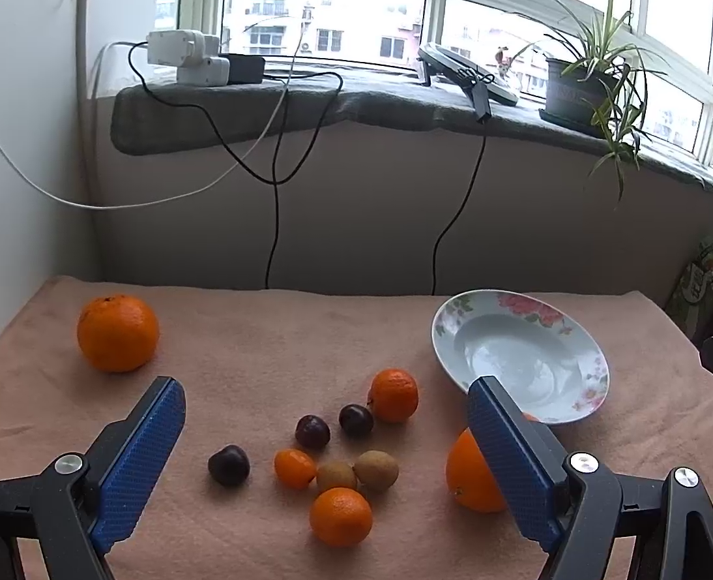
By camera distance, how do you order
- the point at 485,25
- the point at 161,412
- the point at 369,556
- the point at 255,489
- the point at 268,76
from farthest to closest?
the point at 485,25, the point at 268,76, the point at 255,489, the point at 369,556, the point at 161,412

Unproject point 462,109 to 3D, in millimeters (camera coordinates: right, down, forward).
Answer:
(144, -236, 481)

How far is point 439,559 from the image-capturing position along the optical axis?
0.666 feet

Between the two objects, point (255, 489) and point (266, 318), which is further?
point (266, 318)

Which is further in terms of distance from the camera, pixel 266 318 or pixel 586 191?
pixel 586 191

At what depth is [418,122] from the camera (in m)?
0.477

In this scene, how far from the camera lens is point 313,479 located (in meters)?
0.243

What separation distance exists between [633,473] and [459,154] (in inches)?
17.06

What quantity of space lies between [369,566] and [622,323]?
0.437 m

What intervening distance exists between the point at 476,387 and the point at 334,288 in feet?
1.586

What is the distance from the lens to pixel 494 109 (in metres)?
0.563

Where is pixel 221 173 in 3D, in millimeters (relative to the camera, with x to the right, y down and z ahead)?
(-170, -147, 473)

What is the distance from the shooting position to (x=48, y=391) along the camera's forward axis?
25.1 cm

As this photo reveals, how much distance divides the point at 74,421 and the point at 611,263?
84.4 cm

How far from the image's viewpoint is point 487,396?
10.2cm

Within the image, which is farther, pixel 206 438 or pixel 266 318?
pixel 266 318

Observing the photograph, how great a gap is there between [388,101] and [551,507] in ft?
1.585

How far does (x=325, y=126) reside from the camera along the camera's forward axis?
46.1 cm

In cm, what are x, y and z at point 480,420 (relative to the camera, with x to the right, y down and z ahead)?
(3.5, 3.6, 10.4)

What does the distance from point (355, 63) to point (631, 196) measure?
92.1 cm

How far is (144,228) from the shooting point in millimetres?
499

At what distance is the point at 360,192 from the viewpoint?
0.514 m

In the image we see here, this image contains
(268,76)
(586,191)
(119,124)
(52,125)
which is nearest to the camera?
(52,125)
